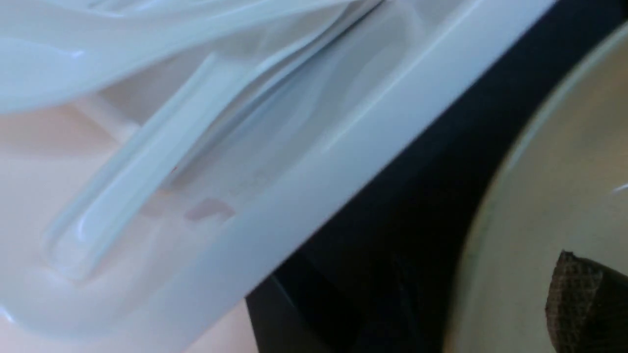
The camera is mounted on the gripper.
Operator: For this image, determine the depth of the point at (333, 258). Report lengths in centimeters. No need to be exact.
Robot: About 19 cm from the camera.
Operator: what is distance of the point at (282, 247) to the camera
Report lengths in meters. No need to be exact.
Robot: The point at (282, 247) sits about 0.09 m away.
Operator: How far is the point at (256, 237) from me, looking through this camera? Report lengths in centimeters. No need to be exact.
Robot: About 9 cm.
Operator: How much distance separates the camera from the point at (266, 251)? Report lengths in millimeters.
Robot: I'd say 87 mm.
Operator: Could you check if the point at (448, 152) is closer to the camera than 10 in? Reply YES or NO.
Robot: YES.
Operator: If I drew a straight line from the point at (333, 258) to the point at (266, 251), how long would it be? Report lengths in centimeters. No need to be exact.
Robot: Straight line: 10 cm.
